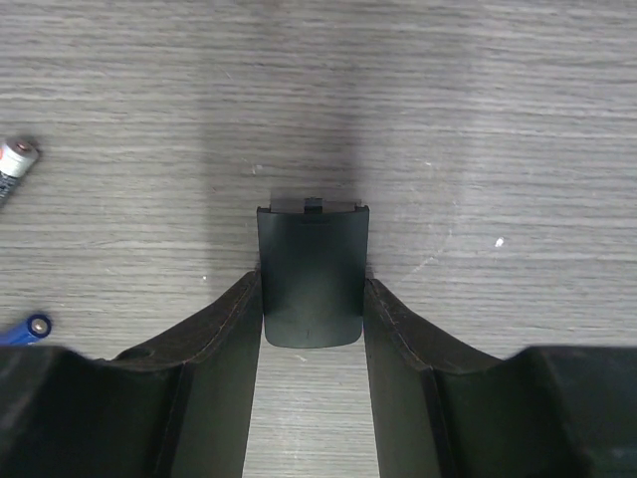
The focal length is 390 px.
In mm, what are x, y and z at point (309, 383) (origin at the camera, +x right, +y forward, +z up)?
(-5, 168, -63)

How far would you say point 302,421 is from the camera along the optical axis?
175mm

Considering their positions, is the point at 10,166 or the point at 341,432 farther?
the point at 341,432

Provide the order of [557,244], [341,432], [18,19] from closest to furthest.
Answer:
[18,19] < [557,244] < [341,432]

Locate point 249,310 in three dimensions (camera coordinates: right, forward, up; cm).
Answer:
(-2.1, 11.3, -2.1)

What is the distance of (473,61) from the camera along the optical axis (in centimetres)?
12.3

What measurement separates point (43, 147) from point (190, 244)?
59 mm

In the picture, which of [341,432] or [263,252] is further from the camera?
[341,432]

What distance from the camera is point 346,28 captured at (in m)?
0.120

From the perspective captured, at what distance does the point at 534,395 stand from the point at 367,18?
11.7 centimetres

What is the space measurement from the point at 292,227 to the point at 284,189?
0.016 m

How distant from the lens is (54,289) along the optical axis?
0.152 m

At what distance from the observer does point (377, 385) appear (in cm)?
10.5

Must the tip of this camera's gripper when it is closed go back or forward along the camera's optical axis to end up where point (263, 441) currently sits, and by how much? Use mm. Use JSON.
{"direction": "forward", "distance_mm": 30}

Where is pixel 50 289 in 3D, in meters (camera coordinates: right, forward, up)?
(-0.107, 0.152, -0.020)

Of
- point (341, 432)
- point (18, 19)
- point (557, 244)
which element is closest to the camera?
point (18, 19)

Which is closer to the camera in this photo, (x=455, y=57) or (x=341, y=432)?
(x=455, y=57)

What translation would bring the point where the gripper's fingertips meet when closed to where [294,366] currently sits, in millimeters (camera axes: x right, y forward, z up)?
(-8, 15, -36)

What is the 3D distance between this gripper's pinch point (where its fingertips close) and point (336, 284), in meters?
0.013

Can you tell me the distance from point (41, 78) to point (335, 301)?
0.123 meters

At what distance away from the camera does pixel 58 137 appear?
132 mm

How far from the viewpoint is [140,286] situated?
0.152 metres

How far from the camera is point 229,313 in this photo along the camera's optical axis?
10.3 cm

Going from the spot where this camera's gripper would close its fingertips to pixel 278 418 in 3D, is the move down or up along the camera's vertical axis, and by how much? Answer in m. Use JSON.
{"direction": "down", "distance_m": 0.063}

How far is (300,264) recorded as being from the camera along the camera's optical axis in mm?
136

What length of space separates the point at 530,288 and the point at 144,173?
0.151 metres
